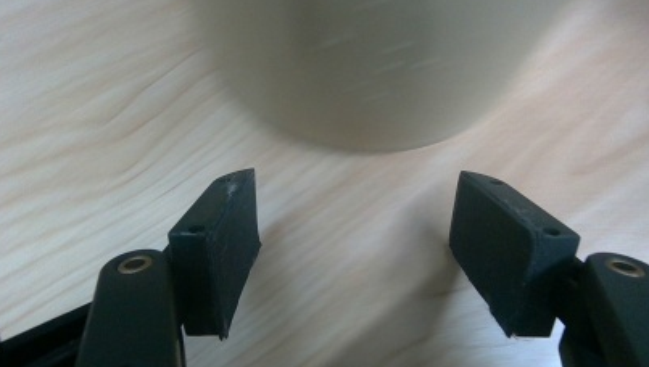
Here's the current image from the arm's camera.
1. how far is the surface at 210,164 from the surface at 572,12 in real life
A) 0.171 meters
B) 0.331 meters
A
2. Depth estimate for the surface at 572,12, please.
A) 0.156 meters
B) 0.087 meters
A
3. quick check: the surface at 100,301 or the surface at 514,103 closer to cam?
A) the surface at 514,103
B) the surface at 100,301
B
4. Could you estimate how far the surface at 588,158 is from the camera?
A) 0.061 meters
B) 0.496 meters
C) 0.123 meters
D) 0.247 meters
C
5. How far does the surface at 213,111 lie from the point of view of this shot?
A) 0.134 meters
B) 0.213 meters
A
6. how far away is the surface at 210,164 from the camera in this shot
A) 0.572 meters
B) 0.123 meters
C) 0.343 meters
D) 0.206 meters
B
